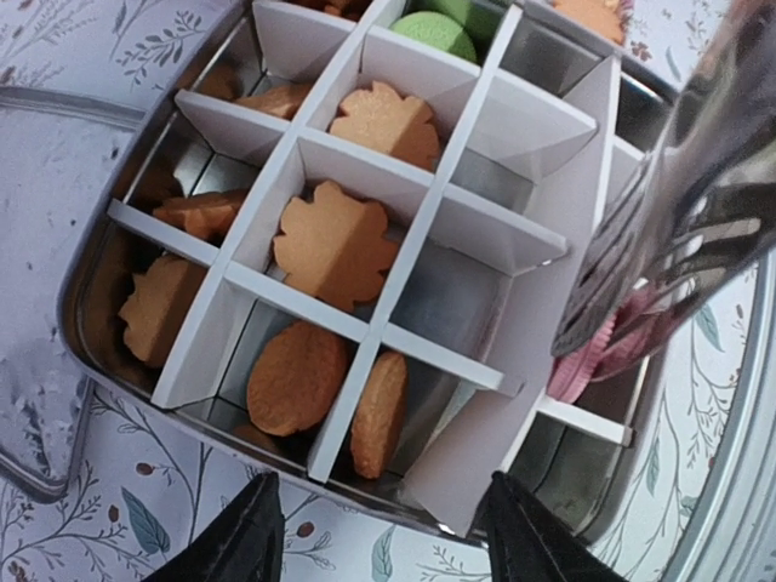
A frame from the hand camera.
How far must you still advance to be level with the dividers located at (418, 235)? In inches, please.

About 1.7 in.

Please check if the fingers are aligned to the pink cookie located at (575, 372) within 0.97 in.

nope

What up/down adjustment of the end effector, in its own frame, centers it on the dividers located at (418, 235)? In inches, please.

That's 2.0 in up, gripper frame.

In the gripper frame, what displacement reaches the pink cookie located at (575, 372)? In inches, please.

Move the gripper 1.9 in right, 1.1 in up and 0.5 in forward.

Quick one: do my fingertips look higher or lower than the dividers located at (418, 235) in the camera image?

In the camera image, the fingertips appear lower than the dividers located at (418, 235).

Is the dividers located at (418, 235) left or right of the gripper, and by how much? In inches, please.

Probably 0.3 in right.

